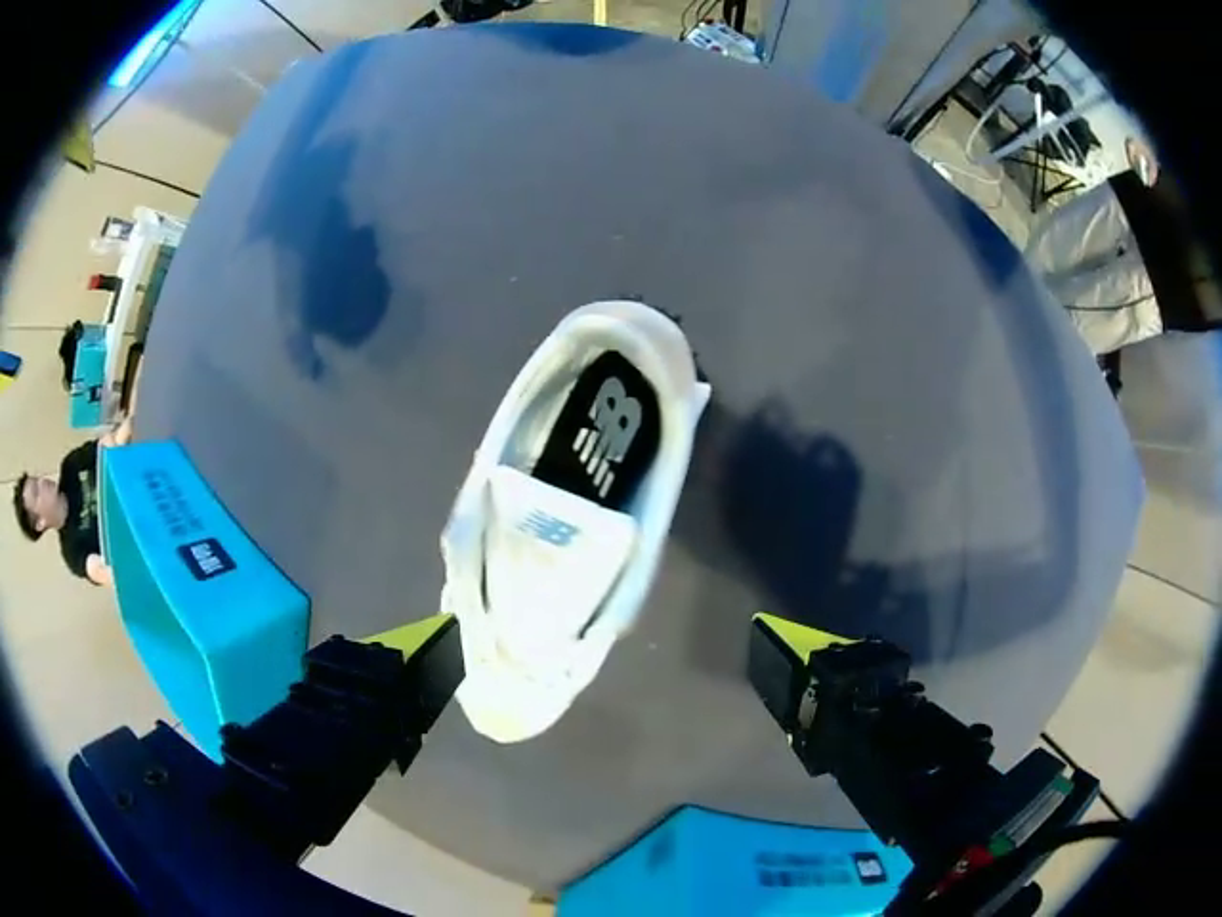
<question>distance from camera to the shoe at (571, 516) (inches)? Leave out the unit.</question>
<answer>6</answer>
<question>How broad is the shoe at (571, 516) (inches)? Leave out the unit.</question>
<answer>4</answer>
